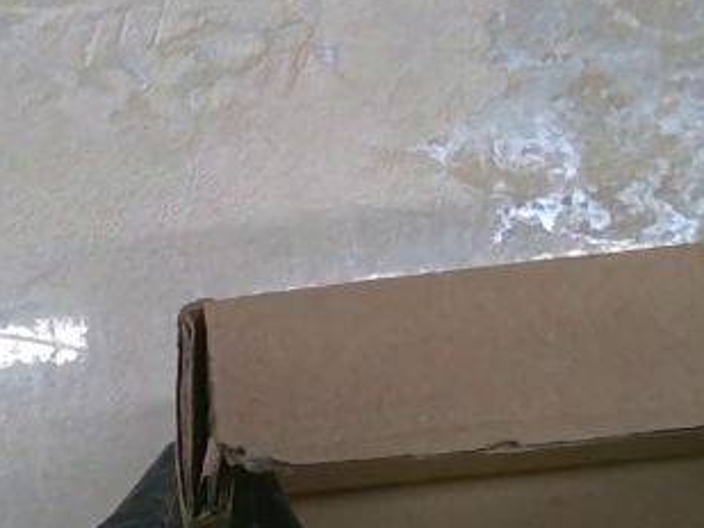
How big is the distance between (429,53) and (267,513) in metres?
0.115

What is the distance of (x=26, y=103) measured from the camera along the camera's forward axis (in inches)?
7.09

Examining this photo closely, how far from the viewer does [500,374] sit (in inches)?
3.99

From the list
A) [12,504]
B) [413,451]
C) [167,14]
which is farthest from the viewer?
[167,14]

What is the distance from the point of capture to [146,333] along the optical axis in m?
0.175

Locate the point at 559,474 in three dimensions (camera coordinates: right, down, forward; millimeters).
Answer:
(41, 42, 179)

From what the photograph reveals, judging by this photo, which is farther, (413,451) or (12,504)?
(12,504)

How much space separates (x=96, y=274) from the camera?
17.6cm

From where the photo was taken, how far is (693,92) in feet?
0.645

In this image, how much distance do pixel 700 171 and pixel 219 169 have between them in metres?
0.100

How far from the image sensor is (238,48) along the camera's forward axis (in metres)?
0.187

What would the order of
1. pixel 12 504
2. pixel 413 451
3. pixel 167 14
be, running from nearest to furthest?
pixel 413 451, pixel 12 504, pixel 167 14

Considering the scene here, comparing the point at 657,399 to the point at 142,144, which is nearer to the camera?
the point at 657,399

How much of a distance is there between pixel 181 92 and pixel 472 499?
102mm

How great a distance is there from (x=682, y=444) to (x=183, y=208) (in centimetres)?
11.0

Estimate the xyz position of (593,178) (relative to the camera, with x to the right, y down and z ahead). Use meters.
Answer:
(0.049, -0.017, 0.191)

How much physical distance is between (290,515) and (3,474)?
84 mm

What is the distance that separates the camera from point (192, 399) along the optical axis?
10.3 cm

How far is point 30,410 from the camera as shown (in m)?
0.169

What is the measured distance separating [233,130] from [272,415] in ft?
0.324

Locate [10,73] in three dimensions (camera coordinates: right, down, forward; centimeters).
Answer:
(-7.1, -4.0, 18.1)

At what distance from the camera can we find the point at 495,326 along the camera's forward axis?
4.11 inches

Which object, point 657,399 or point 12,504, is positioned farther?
point 12,504
